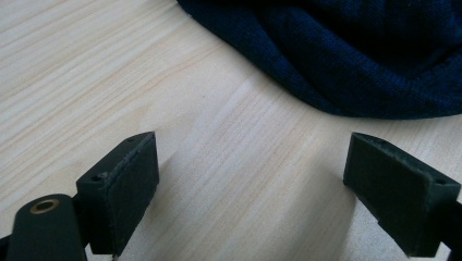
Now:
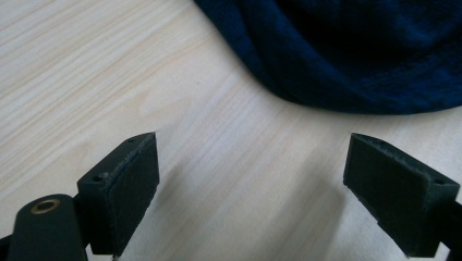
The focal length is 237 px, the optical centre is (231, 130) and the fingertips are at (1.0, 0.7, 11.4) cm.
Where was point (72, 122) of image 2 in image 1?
[64, 137]
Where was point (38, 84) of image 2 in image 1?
[28, 95]
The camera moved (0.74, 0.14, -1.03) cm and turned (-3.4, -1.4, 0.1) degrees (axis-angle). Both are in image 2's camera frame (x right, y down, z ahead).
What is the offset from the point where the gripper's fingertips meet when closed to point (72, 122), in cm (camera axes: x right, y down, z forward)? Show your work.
In image 1: (64, 137)
Lens distortion: small
Corrected for the turn = (64, 137) rotated by (3.4, 1.4, -0.1) degrees = (73, 123)
Parallax in x = 73 - 72 = 1 px, too small to triangulate
Depth by eye ≈ 12.7 cm
Right of the camera = (x - centre x) · depth / focal length = (72 - 231) · 12.7 / 237 = -8.5 cm
Down from the camera = (y - centre y) · depth / focal length = (122 - 130) · 12.7 / 237 = -0.4 cm
Offset = (right, down, depth) - fingertips = (-8.5, -0.4, 12.7) - (1.0, 0.7, 11.4) = (-9.5, -1.1, 1.3) cm
If I closed now, would that point be between the fingertips? no
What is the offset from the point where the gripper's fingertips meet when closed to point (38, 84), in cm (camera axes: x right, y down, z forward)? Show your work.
In image 1: (28, 95)
Lens distortion: small
Corrected for the turn = (28, 95) rotated by (3.4, 1.4, -0.1) degrees = (36, 82)
Parallax in x = 36 - 38 = -2 px, too small to triangulate
Depth by eye ≈ 13.7 cm
Right of the camera = (x - centre x) · depth / focal length = (38 - 231) · 13.7 / 237 = -11.2 cm
Down from the camera = (y - centre y) · depth / focal length = (84 - 130) · 13.7 / 237 = -2.7 cm
Offset = (right, down, depth) - fingertips = (-11.2, -2.7, 13.7) - (1.0, 0.7, 11.4) = (-12.2, -3.4, 2.3) cm
If I closed now, would that point be between the fingertips? no
